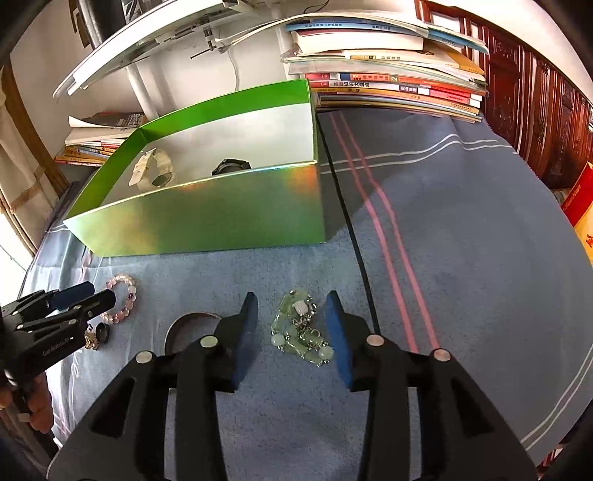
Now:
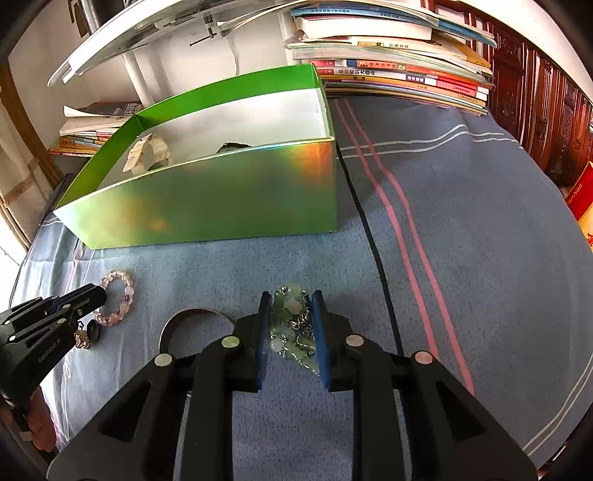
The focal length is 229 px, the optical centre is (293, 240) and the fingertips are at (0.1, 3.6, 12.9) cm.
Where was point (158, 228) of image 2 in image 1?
[163, 239]
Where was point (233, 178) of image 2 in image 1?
[231, 197]
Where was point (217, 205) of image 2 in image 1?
[217, 220]
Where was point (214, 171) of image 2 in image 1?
[214, 190]
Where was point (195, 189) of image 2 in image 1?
[197, 206]
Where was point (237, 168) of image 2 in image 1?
[234, 188]
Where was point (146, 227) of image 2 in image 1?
[151, 238]
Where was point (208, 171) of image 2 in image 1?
[209, 191]
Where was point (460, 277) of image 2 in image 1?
[444, 285]
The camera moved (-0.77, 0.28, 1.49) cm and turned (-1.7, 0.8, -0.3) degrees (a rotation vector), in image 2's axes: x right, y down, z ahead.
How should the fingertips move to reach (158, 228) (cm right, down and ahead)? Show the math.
Same point in image 1: (163, 239)
Lens distortion: too large to triangulate
Estimated depth ≈ 15.4 cm
Right of the camera ≈ -10.3 cm
Down from the camera ≈ -0.9 cm
From the fingertips = (right, down, depth) − fingertips = (-10.3, -0.9, 15.4) − (0.1, 3.6, 12.9) = (-10.4, -4.5, 2.5) cm
Between the fingers? no
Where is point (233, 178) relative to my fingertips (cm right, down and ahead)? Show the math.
Same point in image 1: (231, 197)
Lens distortion: too large to triangulate
Estimated depth ≈ 11.7 cm
Right of the camera ≈ -3.2 cm
Down from the camera ≈ -3.3 cm
From the fingertips = (right, down, depth) − fingertips = (-3.2, -3.3, 11.7) − (0.1, 3.6, 12.9) = (-3.3, -6.9, -1.2) cm
Between the fingers? no
